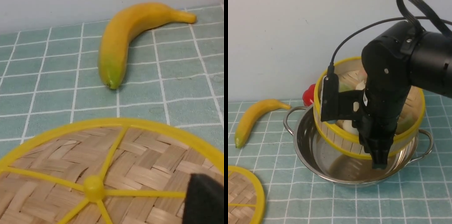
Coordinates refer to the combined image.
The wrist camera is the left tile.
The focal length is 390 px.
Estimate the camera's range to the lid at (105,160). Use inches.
11.9 inches.
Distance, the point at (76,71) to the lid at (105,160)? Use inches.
6.5 inches.
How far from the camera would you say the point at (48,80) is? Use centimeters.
43.2 centimeters.
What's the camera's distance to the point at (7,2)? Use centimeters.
50.9 centimeters.
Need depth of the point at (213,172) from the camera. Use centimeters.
29.3 centimeters.
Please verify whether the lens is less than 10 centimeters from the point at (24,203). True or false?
False.
